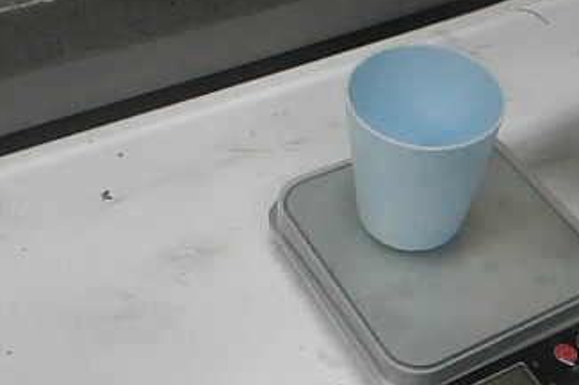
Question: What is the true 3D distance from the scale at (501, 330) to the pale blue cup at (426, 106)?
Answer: 11.9 centimeters

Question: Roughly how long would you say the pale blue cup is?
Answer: 9.9 centimeters

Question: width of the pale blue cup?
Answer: 6.4 centimeters

